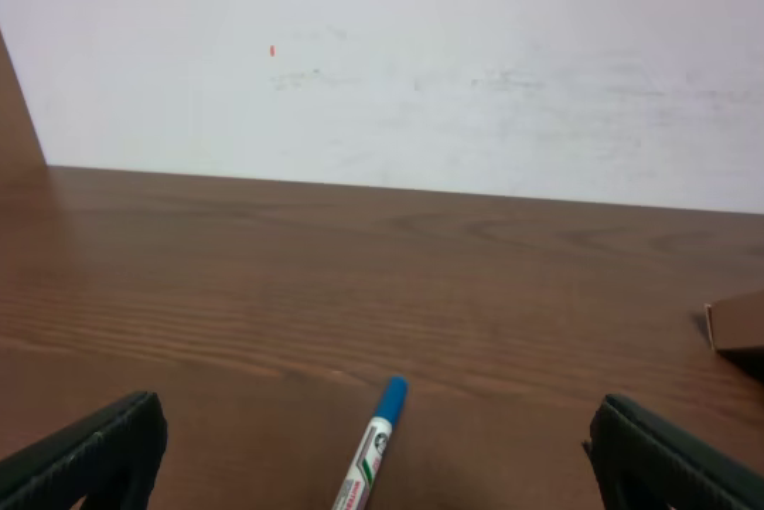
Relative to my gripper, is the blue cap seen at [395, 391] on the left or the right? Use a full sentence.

To grasp the blue cap seen at [395, 391], the jaws have to slide right.

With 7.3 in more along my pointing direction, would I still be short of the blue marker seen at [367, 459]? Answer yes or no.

no

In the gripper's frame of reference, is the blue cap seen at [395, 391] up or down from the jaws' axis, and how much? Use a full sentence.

The up/down offset of the blue cap seen at [395, 391] from the tool axis, in the gripper frame, is 5.6 in down.

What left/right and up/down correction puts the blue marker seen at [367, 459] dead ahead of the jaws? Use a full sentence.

The planar move that aligns the end effector with the blue marker seen at [367, 459] is 0.1 in to the left and 5.6 in down.

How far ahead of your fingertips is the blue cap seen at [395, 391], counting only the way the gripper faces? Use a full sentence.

Moving straight along its axis, the tool tip reaches the level of the blue cap seen at [395, 391] after 6.4 in.

